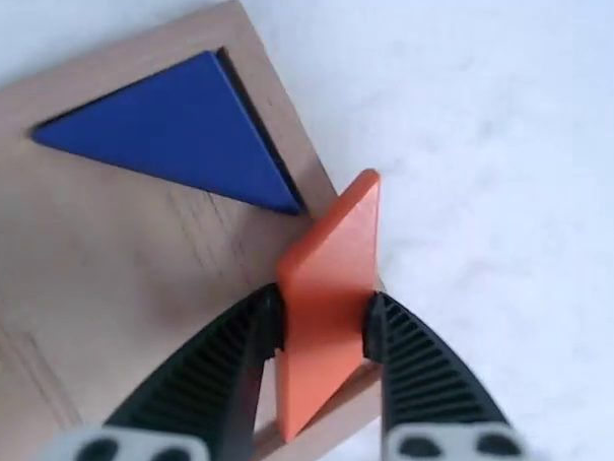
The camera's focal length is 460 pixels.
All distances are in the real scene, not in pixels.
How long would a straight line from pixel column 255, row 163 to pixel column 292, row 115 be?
1.7 centimetres
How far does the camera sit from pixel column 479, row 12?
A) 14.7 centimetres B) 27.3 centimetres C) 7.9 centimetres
A)
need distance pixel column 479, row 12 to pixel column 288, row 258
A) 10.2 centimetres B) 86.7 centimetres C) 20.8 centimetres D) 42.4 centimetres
A)
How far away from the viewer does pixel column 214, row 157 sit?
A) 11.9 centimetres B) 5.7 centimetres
A)
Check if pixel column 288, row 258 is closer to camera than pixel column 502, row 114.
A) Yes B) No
A)
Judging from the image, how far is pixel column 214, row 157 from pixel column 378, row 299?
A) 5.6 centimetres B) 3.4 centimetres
A)
